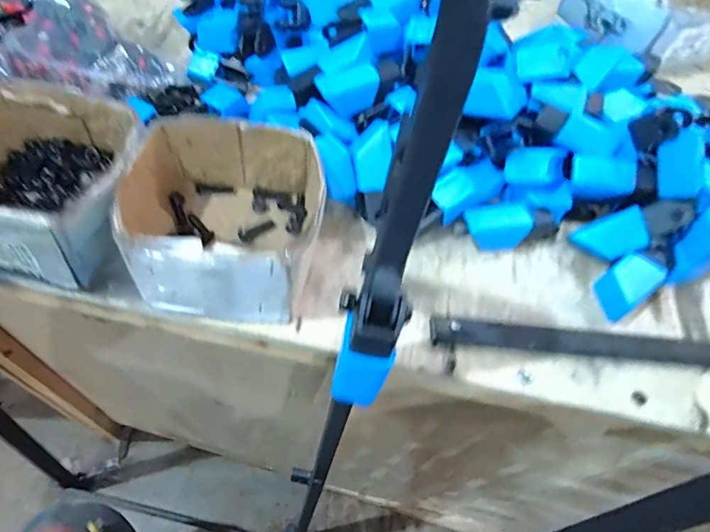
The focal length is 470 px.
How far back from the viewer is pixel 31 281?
357 mm

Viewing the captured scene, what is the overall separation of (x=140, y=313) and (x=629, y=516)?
0.518 m

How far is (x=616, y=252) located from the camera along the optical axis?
0.433m

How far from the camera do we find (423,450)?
25.12 inches

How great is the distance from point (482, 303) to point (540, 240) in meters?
0.094

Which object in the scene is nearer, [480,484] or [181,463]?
[480,484]

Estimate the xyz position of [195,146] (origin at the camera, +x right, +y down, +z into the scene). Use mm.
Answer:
(-137, -102, 387)

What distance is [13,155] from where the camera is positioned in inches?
15.65

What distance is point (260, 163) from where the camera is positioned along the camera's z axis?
0.409m

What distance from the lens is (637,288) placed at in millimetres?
411

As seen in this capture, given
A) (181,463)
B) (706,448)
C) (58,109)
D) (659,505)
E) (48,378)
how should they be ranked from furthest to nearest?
(181,463) > (48,378) > (659,505) > (706,448) > (58,109)

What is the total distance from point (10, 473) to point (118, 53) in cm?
98.1

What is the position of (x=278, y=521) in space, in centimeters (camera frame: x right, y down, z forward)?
(-16.3, 53.6, 95.8)

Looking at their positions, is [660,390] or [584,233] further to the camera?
[584,233]

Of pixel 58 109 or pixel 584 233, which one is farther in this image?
pixel 584 233

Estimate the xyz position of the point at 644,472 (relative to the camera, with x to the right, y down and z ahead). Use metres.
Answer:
(0.301, 0.220, 0.540)

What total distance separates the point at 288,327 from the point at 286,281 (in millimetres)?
60

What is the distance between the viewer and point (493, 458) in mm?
604

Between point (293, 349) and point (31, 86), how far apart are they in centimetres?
31.3

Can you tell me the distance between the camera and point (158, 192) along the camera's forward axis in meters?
0.393

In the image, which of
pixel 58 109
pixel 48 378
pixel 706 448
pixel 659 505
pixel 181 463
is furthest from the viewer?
pixel 181 463

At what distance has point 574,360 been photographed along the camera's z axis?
1.278 feet

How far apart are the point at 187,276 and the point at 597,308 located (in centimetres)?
33.5
